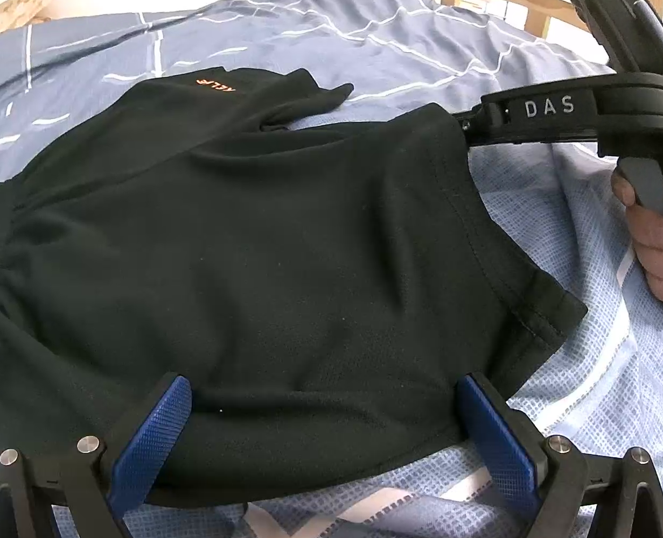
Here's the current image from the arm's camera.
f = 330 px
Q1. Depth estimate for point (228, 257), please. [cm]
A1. Maybe 13.3 cm.

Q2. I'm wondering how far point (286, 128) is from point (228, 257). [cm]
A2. The distance is about 13.1 cm.

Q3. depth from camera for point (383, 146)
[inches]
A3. 5.9 in from the camera.

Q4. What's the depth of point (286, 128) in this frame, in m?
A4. I'd say 0.221 m.

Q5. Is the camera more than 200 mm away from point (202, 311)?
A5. No.

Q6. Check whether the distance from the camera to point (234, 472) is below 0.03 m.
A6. No.

